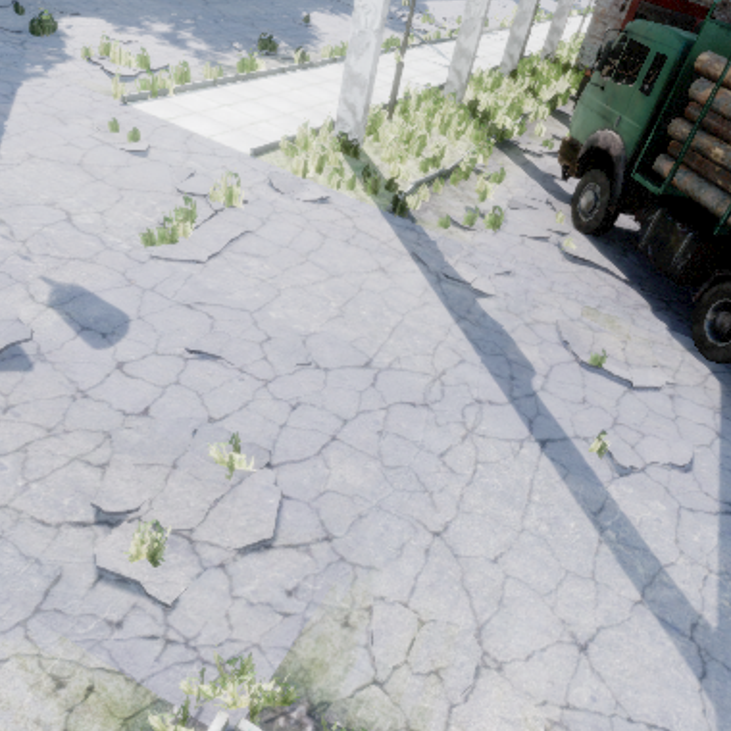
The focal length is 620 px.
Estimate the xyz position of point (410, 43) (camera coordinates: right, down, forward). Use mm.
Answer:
(1814, -12246, 24962)

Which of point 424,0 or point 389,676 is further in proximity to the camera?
point 424,0

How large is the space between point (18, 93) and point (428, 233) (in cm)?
821

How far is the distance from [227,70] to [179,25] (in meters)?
4.02

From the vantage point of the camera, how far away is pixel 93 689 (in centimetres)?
407

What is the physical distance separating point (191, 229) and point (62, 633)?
6.29m

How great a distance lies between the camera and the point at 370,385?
740 centimetres

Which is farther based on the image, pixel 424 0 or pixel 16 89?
pixel 424 0

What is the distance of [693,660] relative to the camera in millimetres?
5124

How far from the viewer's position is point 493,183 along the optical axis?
13257mm

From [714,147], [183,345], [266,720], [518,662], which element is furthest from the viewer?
[714,147]

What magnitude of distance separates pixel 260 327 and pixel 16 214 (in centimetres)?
392

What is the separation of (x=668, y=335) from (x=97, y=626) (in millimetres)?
9329

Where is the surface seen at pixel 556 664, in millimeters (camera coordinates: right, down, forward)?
(1602, 2506, 4851)

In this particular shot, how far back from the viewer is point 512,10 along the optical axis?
42.3 meters

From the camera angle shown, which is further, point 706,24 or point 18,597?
point 706,24

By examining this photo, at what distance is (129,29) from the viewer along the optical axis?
17.9m

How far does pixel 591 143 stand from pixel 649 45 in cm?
186

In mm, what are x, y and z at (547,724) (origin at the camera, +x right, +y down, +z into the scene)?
(1400, 2764, 4426)

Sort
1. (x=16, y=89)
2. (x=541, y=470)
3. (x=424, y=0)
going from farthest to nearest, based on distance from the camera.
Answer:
(x=424, y=0) → (x=16, y=89) → (x=541, y=470)

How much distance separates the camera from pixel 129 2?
20.4 meters

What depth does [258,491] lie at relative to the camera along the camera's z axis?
5.70 meters

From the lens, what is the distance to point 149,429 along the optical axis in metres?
6.07
